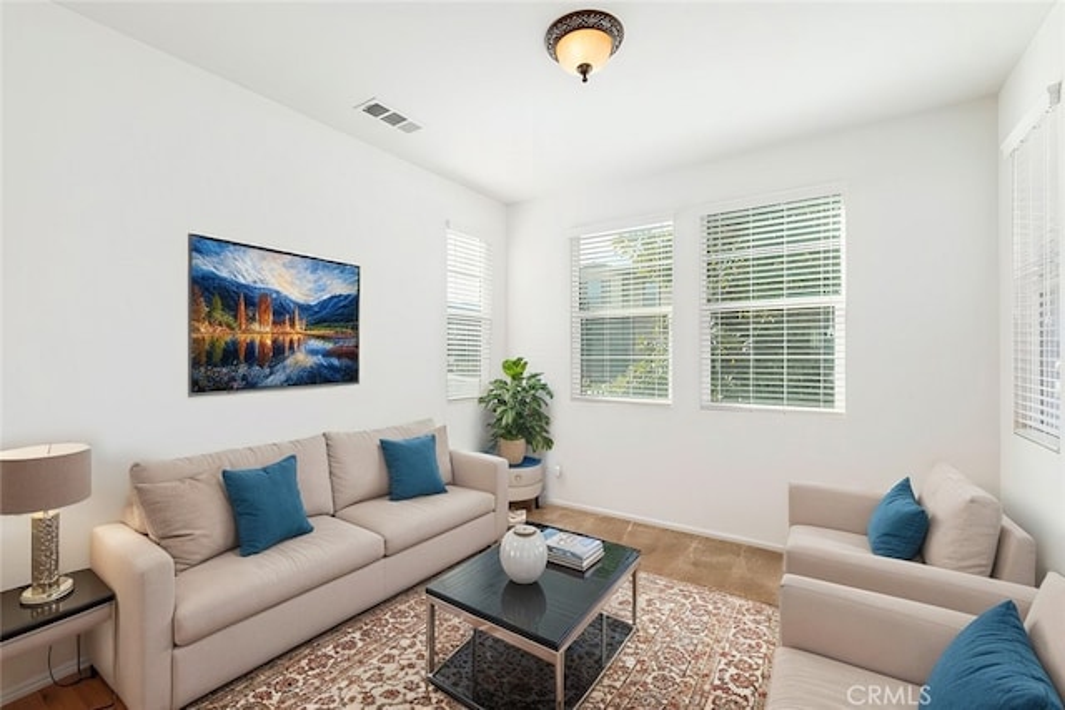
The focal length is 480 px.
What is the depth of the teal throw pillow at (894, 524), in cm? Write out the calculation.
Opposite edges: (904, 477), (904, 560)
Physical size: about 37.4 cm
Apparent size = 560 - 477 = 83 px
Distance from the camera = focal length * physical size / apparent size = 480 * 37.4 / 83 = 216.3 cm
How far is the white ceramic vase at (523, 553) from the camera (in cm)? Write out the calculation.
Opposite edges: (522, 523), (522, 584)
Physical size: about 26.6 cm
Apparent size = 584 - 523 = 61 px
Distance from the camera = focal length * physical size / apparent size = 480 * 26.6 / 61 = 209.3 cm
